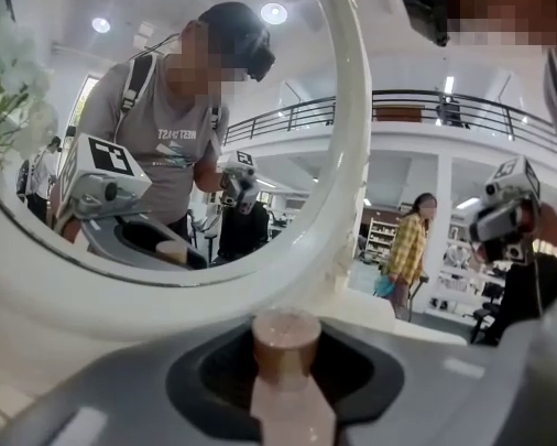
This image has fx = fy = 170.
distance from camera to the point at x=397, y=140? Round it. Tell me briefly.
Maybe 229 cm.
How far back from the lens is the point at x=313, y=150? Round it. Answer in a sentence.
It's roughly 328 cm from the lens.
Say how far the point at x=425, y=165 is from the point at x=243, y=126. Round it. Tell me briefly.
About 454 cm.
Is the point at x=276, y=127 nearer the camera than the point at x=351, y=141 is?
No.
